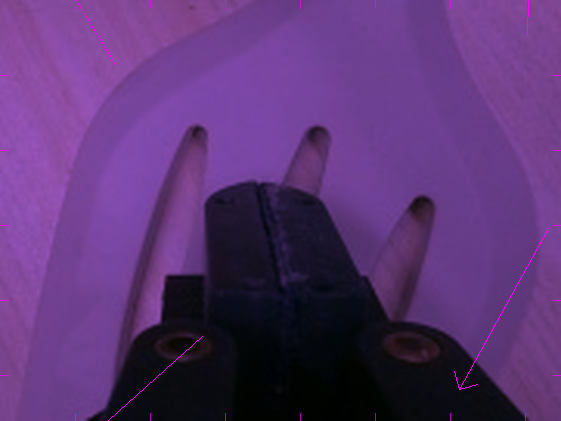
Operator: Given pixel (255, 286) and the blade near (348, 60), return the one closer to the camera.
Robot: Pixel (255, 286) is closer to the camera.
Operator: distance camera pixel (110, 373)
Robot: About 11.3 cm.
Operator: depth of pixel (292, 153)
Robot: Roughly 11.6 cm.
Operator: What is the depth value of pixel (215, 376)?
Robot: It's 6.5 cm away.
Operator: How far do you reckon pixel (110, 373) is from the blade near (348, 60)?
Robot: approx 6.7 cm
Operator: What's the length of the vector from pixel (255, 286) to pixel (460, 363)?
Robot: It comes to 2.3 cm.
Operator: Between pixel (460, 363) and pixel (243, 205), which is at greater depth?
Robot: That's pixel (243, 205).
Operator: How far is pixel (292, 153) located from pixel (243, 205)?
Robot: Close to 2.5 cm.
